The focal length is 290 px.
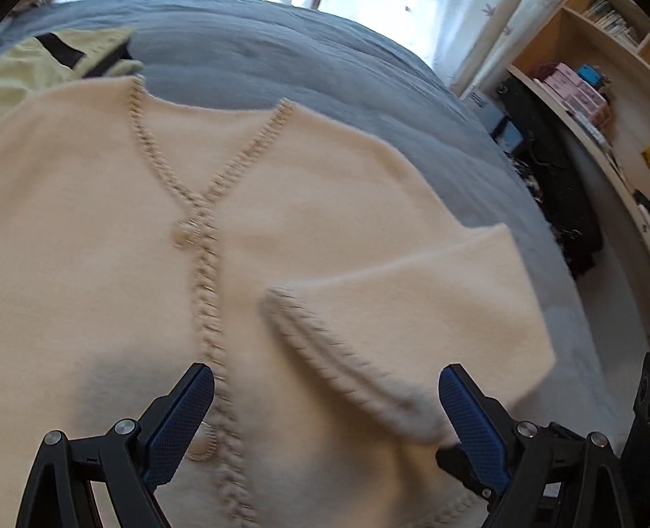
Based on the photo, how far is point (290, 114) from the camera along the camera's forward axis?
0.29 metres

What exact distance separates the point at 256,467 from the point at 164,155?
0.24 meters

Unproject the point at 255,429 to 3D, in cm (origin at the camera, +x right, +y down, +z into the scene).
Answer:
(-3.7, 8.7, 13.4)

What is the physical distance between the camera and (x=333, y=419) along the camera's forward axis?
0.16 m

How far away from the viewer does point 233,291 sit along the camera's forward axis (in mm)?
170

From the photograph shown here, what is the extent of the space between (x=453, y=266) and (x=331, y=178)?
0.14 m

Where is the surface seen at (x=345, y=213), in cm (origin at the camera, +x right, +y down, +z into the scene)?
(1.8, -4.3, 24.7)

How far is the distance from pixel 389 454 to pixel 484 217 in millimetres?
373

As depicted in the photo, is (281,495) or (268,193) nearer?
(281,495)

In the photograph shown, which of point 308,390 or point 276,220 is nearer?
point 308,390

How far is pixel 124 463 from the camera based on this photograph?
4.7 centimetres

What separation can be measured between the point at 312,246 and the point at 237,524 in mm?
187

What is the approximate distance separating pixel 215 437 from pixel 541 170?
1170 mm

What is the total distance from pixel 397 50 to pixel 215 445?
1.10m

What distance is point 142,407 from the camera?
115 millimetres

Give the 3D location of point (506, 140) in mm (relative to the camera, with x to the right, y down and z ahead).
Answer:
(736, -520, 949)

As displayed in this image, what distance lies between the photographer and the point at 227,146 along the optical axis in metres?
0.24

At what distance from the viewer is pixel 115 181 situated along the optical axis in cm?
17.3

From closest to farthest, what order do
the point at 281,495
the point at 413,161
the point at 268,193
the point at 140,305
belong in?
the point at 281,495, the point at 140,305, the point at 268,193, the point at 413,161

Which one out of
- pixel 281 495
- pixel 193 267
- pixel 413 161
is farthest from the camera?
pixel 413 161

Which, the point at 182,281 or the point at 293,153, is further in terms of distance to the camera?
the point at 293,153

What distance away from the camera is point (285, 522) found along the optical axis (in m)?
0.11

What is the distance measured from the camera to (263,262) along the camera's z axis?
0.19 m
